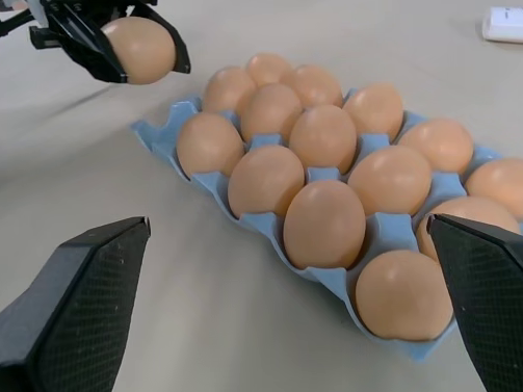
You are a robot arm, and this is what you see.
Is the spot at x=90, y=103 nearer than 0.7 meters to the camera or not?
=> yes
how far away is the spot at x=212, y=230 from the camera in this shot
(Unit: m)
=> 0.266 meters
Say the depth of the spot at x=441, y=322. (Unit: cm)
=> 15.8 centimeters
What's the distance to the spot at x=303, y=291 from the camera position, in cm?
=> 22.7 centimeters
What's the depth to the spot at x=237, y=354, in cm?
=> 20.0 centimeters
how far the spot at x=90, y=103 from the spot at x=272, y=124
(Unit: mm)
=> 219 millimeters
